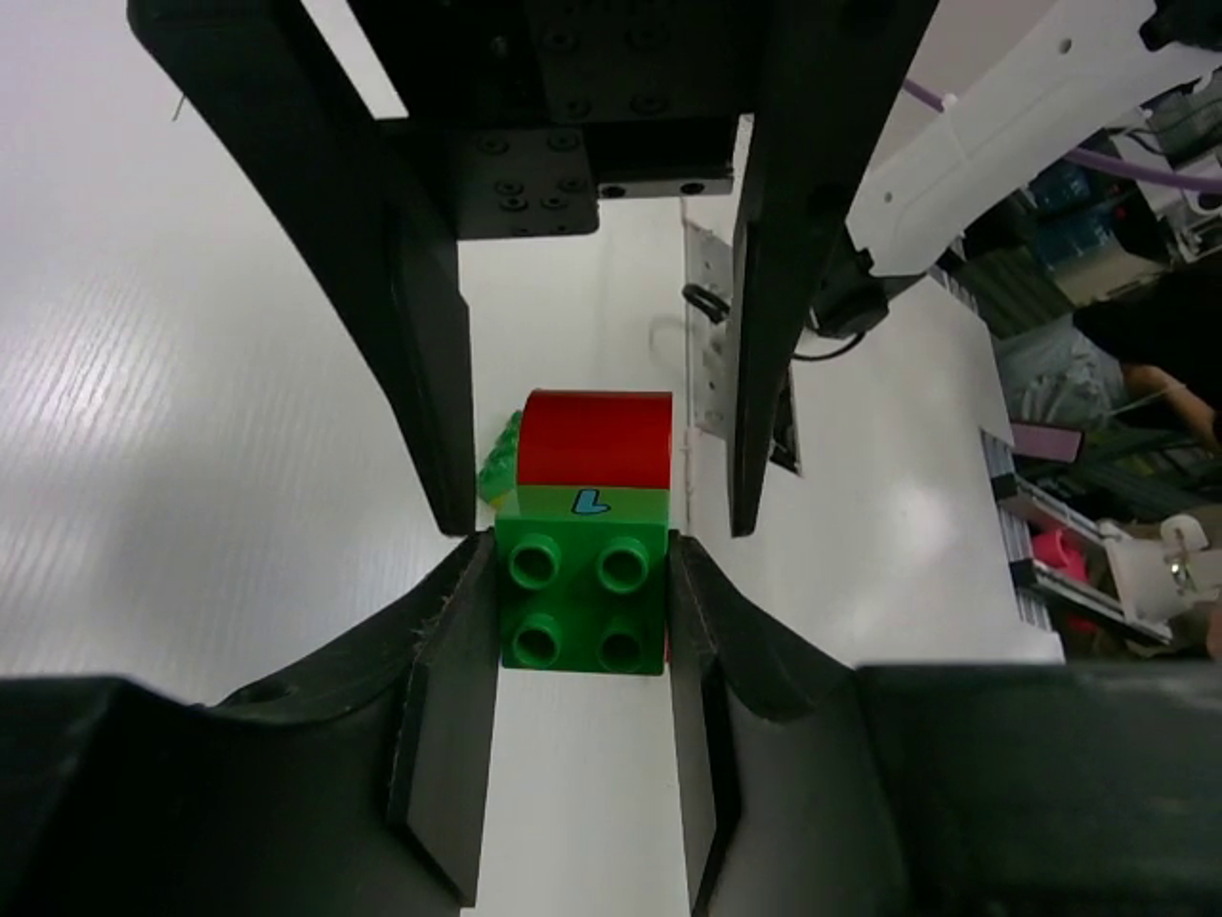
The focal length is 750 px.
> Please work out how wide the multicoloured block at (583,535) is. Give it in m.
0.031 m
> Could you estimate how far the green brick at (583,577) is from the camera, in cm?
13.6 cm
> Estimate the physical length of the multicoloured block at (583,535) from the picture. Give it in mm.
59 mm
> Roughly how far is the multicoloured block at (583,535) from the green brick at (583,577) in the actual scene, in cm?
0.8 cm
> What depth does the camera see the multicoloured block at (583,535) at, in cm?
13.4 cm
